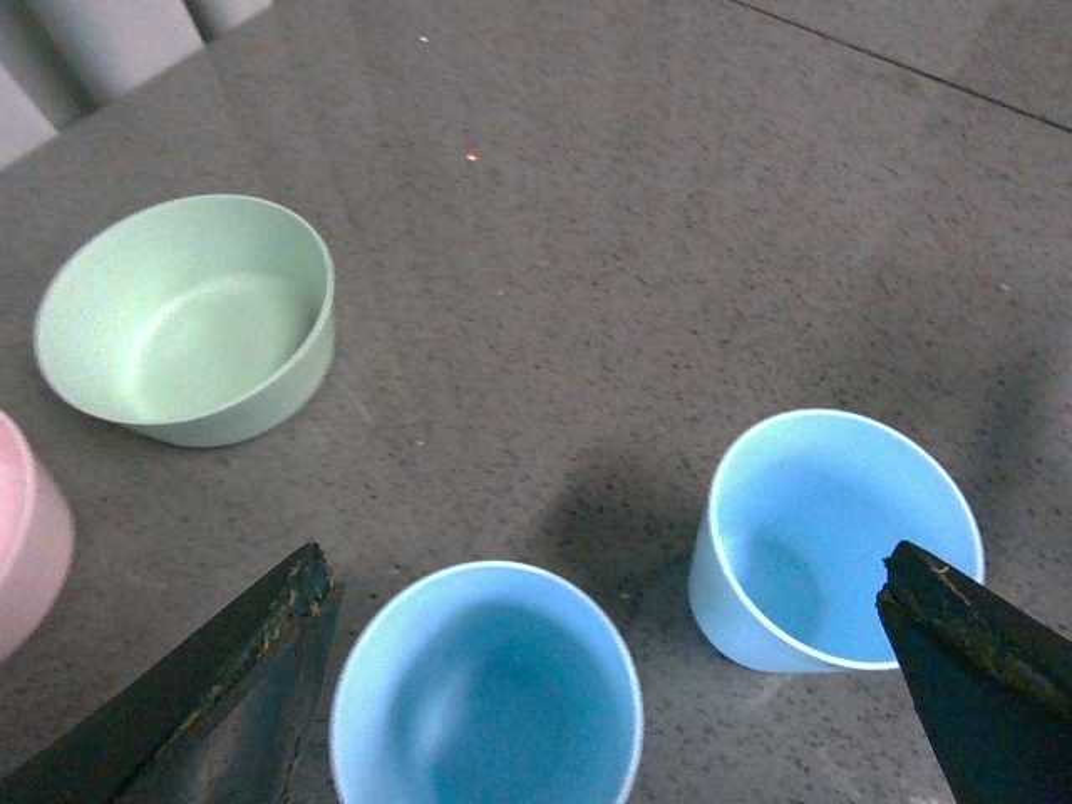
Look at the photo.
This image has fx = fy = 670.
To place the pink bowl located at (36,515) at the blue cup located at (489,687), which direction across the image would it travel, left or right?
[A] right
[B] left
A

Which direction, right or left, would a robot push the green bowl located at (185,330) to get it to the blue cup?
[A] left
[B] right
B

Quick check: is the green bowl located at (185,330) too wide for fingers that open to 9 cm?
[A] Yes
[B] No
A

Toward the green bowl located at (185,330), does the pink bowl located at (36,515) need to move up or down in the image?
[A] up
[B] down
A

